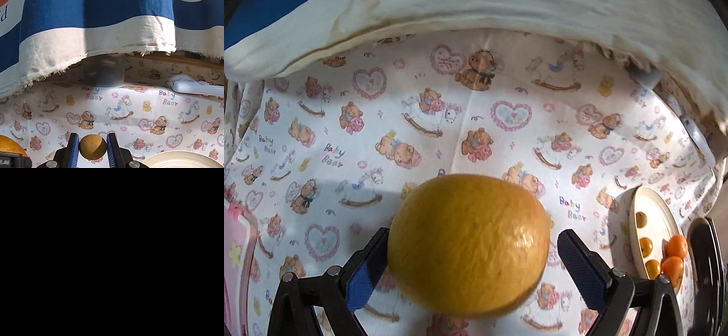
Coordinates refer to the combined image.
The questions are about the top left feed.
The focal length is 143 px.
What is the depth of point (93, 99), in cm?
24.2
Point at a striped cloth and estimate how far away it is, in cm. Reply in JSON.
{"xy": [92, 13], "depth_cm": 18.1}
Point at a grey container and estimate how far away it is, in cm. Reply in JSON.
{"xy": [104, 76], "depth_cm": 24.7}
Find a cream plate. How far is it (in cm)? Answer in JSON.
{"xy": [186, 160], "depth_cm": 21.9}
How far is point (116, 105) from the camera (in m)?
0.237
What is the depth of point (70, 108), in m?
0.254
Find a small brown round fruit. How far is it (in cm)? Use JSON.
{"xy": [92, 148], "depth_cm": 11.5}
